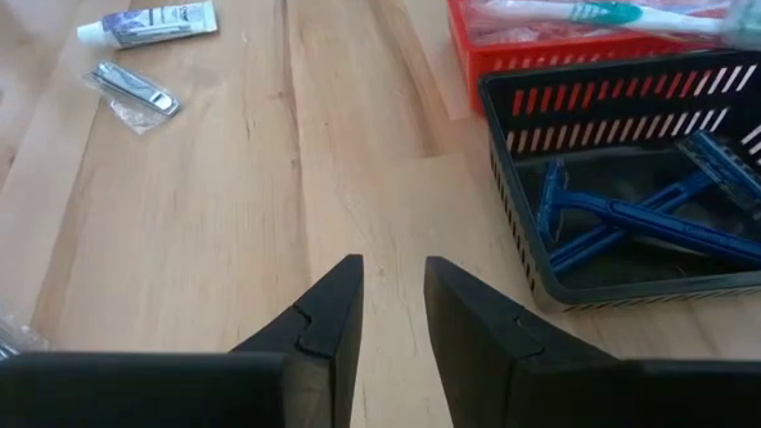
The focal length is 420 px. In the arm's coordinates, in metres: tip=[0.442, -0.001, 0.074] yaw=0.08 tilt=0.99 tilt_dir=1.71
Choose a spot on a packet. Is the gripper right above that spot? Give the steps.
Packet: pixel (622, 13)
Going straight down, the gripper lands at: (406, 361)
Error right in the image ≈ 0.114 m
Error up in the image ≈ 0.140 m
Image right, in the arm's axes = (cos(yaw), sin(yaw)) = (cos(0.08), sin(0.08)) = (0.997, 0.080)
Image up, in the arm's axes = (-sin(yaw), cos(yaw)) = (-0.080, 0.997)
Move = error right * image right + error up * image up = 0.114 * (0.997, 0.080) + 0.140 * (-0.080, 0.997) = (0.102, 0.149) m
New position = tip + move = (0.442, -0.001) + (0.102, 0.149) = (0.544, 0.148) m
Distance to move = sqrt(0.102^2 + 0.149^2) = 0.181 m
Lined up (within 0.02 m)? 0.181 >= 0.02, so no
